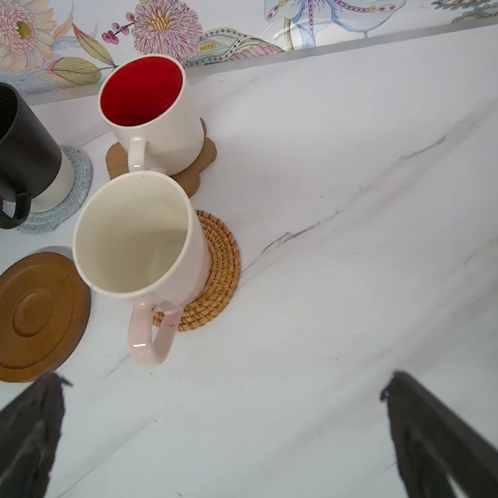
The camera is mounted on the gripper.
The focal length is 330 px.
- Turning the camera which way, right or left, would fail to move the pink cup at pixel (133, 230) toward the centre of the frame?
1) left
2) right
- 2
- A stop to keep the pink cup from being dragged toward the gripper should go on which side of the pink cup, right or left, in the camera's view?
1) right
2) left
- 1
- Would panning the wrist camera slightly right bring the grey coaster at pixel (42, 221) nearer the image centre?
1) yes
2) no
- 2
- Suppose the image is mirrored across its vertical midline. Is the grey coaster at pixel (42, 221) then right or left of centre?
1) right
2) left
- 1
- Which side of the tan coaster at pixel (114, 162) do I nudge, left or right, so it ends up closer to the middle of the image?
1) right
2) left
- 2
